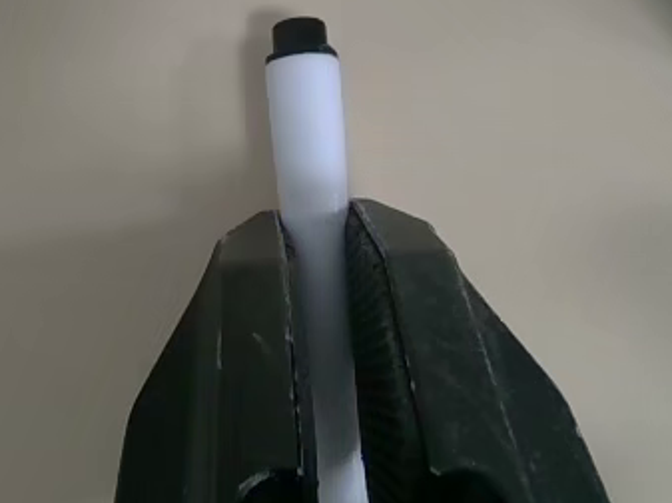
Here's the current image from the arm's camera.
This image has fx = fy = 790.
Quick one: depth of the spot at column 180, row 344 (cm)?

Maybe 7.1 cm.

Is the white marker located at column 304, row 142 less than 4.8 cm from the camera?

no

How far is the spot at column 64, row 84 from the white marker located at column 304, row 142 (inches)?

About 1.4 in apart.

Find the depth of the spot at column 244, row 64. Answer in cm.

10.6 cm, roughly.

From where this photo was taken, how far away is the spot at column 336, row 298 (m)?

Estimated at 0.095 m.

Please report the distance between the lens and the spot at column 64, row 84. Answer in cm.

Depth: 10.4 cm.

